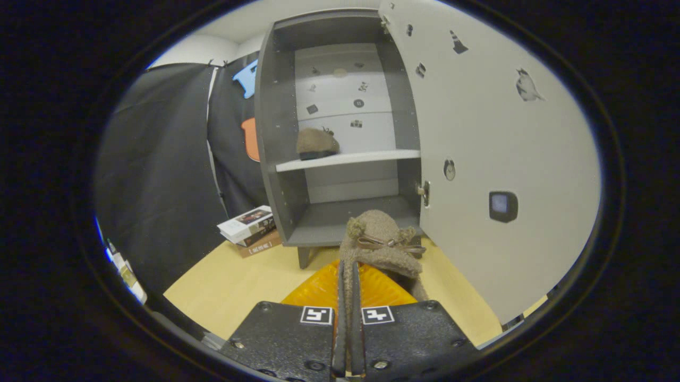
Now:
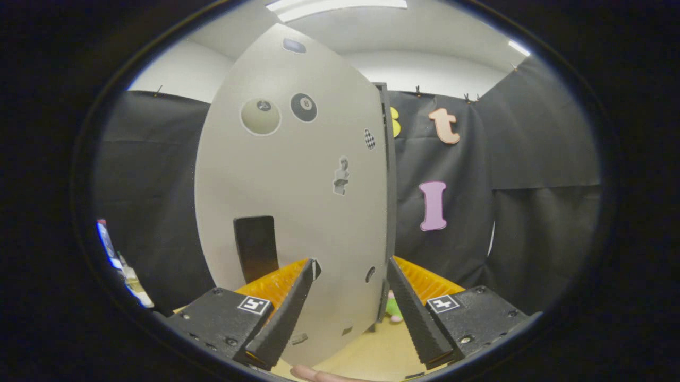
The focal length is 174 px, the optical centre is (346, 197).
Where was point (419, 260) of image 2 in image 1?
hidden
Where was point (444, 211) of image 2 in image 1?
hidden
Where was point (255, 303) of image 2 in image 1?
on the gripper
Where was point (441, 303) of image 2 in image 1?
on the gripper
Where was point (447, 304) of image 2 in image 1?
on the gripper
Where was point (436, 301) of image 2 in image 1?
on the gripper
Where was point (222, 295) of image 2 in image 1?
on the gripper
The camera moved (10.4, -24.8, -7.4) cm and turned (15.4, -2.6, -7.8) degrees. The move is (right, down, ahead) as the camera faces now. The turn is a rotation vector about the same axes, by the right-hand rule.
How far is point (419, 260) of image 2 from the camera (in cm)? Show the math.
In image 1: hidden, so can't triangulate
Estimated depth ≈ 89.9 cm
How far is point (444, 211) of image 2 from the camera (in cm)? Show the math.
In image 1: hidden, so can't triangulate
Estimated depth ≈ 87.7 cm
